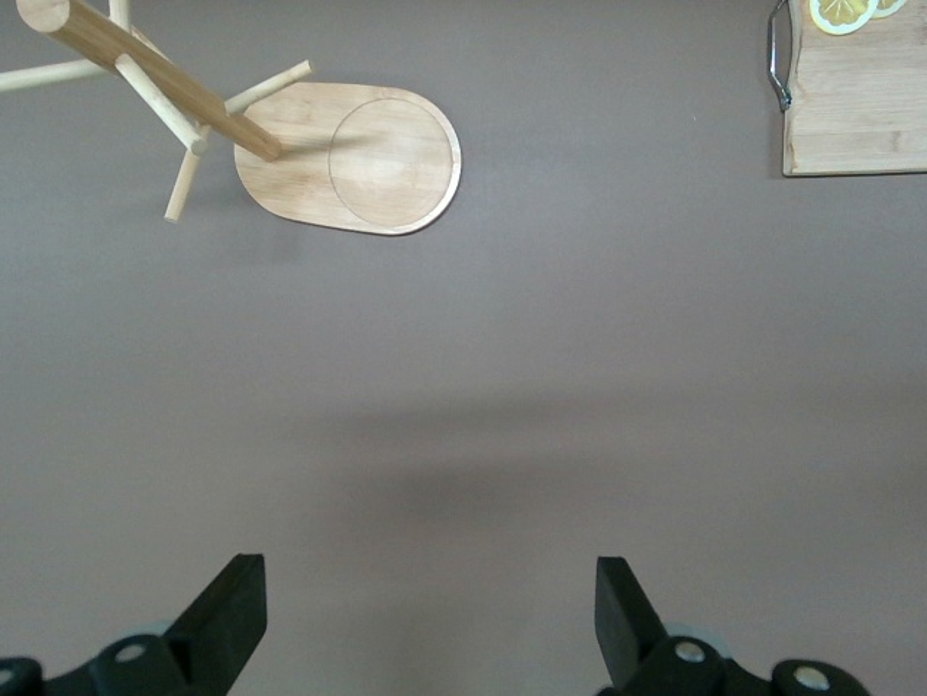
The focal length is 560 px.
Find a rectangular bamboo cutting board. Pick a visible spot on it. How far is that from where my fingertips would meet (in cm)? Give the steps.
Where the fingertips would meet: pixel (432, 566), depth ≈ 16.4 cm
Rectangular bamboo cutting board: pixel (858, 86), depth ≈ 51.5 cm
Ahead = object depth − fingertip depth = 51.5 − 16.4 = 35.1 cm
Right of the fingertips ≈ 37.1 cm
Down from the fingertips ≈ -31.0 cm
Total distance = √(ahead² + right² + down²) = √(35.1² + 37.1² + (-31.0)²) = 59.7 cm
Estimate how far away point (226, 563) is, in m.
0.604
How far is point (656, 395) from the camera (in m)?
0.574
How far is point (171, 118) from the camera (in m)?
0.300
